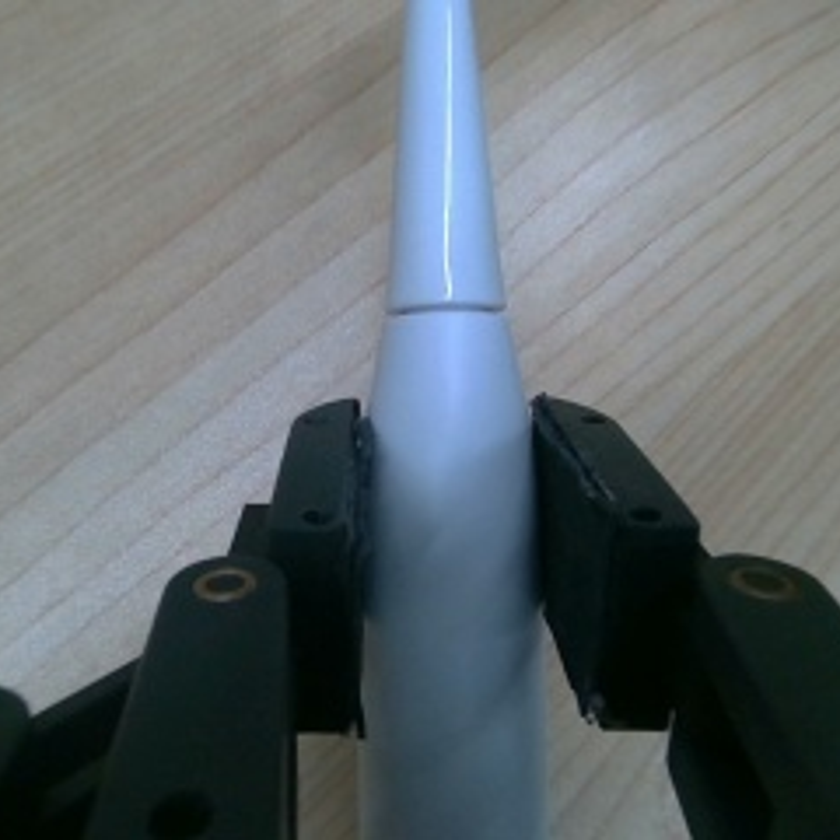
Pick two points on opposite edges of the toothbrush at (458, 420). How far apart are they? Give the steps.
Actual size: about 1.9 cm
Edges: (372, 420), (526, 420)
Size in pixels = 526 - 372 = 154 px
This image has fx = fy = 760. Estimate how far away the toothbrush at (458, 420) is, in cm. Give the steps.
Distance = focal length * actual size / size in pixels = 760 * 1.9 / 154 = 9.4 cm
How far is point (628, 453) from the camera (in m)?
0.085
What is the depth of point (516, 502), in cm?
9.2
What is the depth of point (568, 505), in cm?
8.5
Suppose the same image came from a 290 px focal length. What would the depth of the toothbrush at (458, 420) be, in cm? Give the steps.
Distance = focal length * actual size / size in pixels = 290 * 1.9 / 154 = 3.6 cm
